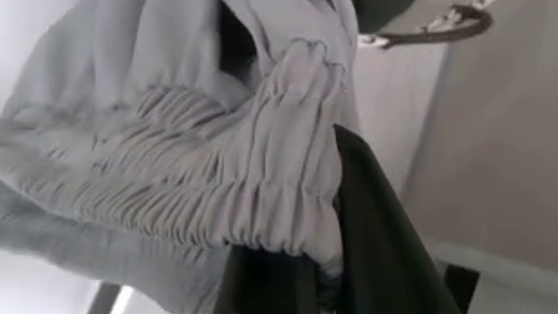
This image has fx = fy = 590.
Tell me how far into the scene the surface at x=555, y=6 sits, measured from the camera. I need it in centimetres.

118.9cm

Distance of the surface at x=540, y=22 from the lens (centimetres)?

120.2cm

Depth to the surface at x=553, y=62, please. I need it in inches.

45.4in

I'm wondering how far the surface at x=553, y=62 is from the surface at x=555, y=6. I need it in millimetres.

126mm

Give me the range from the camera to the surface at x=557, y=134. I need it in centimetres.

109.6cm

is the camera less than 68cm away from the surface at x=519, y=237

No

